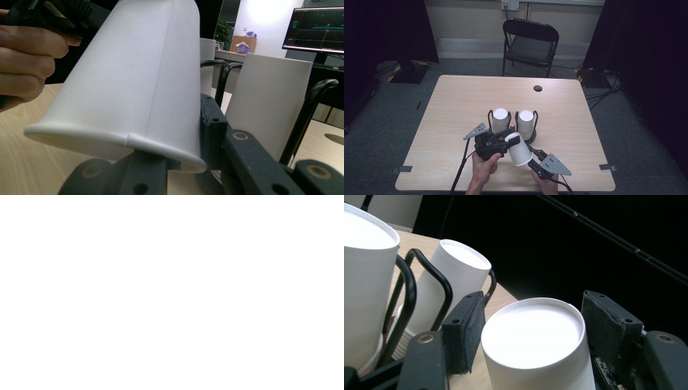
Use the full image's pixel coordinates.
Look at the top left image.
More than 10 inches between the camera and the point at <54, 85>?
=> yes
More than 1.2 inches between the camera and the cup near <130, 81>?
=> yes
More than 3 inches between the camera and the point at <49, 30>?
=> yes
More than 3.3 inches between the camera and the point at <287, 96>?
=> yes
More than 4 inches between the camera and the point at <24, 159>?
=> yes
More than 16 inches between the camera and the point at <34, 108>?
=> no
